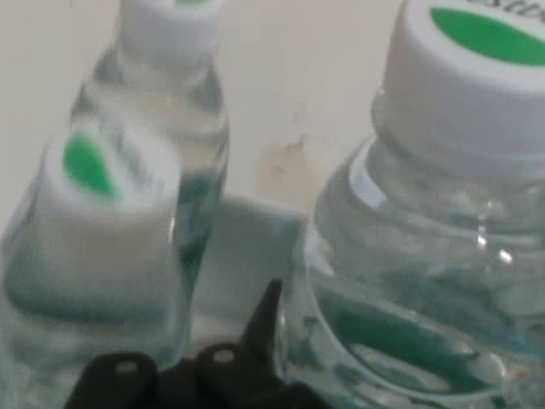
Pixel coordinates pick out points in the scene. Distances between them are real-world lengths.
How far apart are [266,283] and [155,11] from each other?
0.570 feet

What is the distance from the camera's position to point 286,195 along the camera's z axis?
459 millimetres

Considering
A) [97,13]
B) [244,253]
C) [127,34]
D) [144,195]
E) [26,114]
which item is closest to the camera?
[144,195]

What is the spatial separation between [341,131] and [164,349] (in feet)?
1.063

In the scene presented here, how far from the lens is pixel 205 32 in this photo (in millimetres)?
236

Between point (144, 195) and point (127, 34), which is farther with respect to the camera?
point (127, 34)

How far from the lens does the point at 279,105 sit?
51.4 cm

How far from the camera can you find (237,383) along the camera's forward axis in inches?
4.85

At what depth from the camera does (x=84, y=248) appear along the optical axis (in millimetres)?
176

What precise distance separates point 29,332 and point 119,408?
3.34 inches

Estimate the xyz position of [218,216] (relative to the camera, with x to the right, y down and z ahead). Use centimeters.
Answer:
(-2.4, 0.5, 34.3)

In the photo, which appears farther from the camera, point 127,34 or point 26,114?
point 26,114

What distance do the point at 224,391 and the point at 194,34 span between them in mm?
140

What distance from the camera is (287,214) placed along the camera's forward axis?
33.9cm

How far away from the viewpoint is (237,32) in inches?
21.97

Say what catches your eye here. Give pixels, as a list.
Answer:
- held bottle [450, 241]

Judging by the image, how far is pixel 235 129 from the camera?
1.597 feet

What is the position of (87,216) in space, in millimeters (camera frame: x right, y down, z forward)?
(-40, 3, 168)
